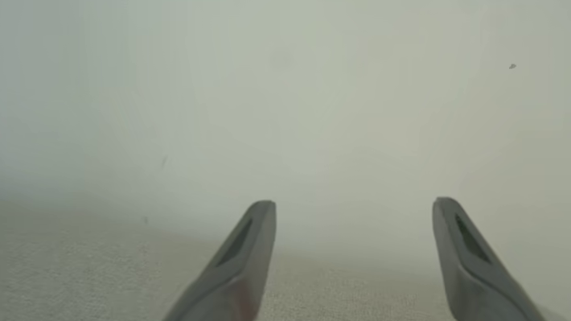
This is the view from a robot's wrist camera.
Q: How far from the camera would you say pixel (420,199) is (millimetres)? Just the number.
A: 460
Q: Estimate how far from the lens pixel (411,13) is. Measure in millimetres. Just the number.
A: 396
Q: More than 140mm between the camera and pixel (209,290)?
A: No
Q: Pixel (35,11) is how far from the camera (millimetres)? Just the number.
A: 493
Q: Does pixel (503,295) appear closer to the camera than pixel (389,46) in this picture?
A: Yes
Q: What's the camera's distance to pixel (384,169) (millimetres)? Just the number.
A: 458
